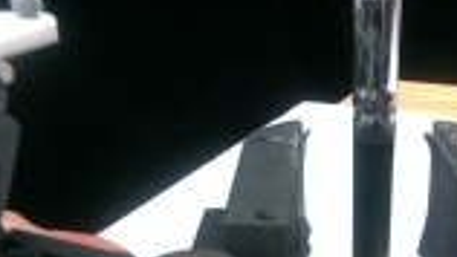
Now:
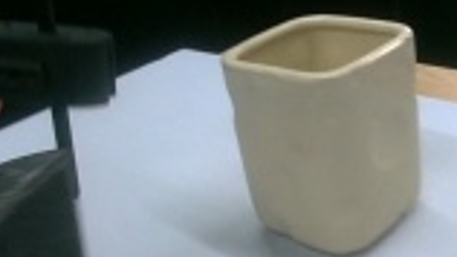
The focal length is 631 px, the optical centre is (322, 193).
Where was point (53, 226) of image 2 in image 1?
on the gripper
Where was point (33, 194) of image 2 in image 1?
on the gripper
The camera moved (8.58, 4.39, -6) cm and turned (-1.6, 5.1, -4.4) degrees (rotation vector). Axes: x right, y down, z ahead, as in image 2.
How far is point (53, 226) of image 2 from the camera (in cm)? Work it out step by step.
Match in image 1: it moves with the camera, so can't triangulate
Depth by eye ≈ 8.4 cm
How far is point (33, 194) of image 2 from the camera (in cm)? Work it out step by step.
Match in image 1: it moves with the camera, so can't triangulate
Depth by eye ≈ 8.0 cm
